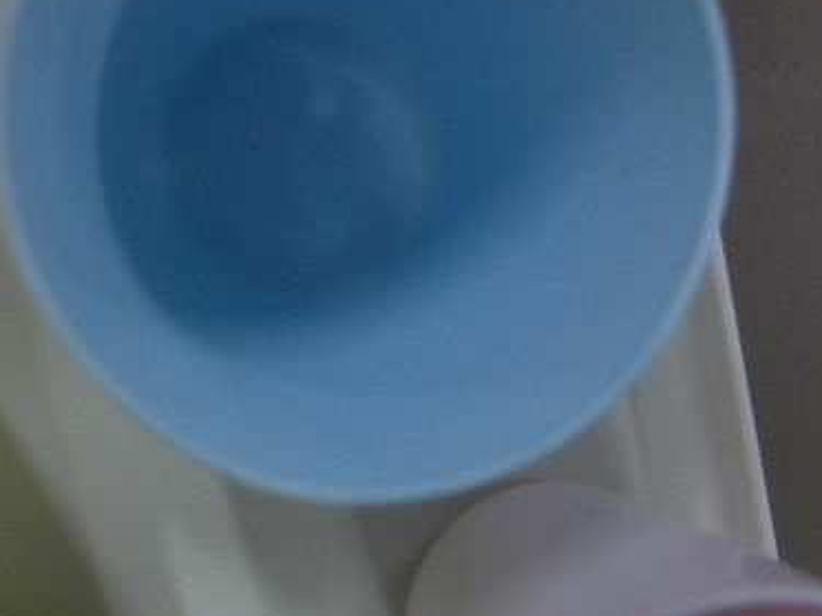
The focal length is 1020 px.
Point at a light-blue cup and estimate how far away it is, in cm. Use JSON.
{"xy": [363, 131], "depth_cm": 18.1}
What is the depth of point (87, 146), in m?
0.128
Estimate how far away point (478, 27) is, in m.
0.149
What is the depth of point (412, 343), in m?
0.149
